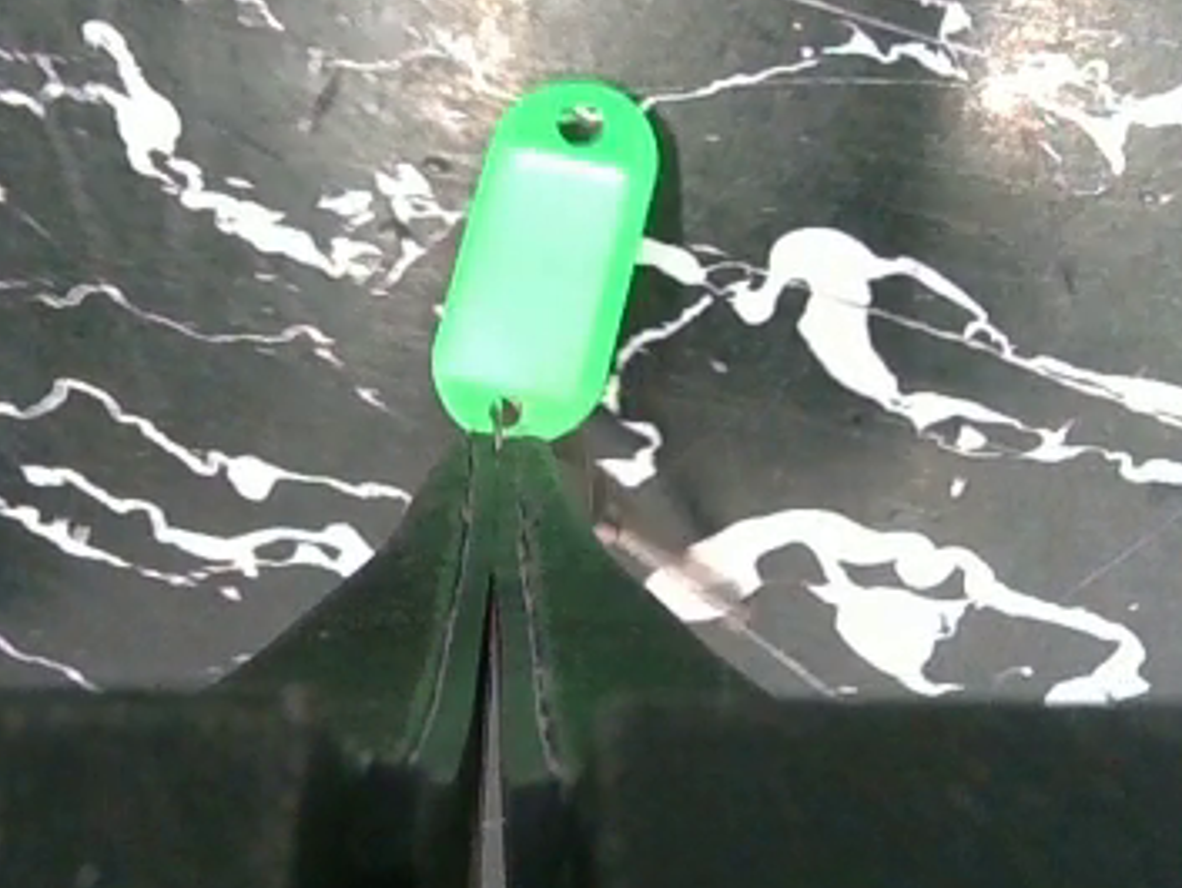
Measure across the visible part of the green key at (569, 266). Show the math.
True span ≈ 2.2 cm
Edge pixels: (460, 239), (632, 282)
Apparent span = √((632 − 460)² + (282 − 239)²) = 177 px
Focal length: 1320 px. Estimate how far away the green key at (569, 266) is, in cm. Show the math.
Depth = focal length × true span ÷ apparent span = 1320 × 2.2 ÷ 177 = 16.4 cm
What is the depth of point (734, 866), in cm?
3.1
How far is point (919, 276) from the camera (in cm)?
17.0
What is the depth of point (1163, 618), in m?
0.17
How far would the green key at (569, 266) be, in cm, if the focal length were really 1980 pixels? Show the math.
Depth = focal length × true span ÷ apparent span = 1980 × 2.2 ÷ 177 = 24.6 cm
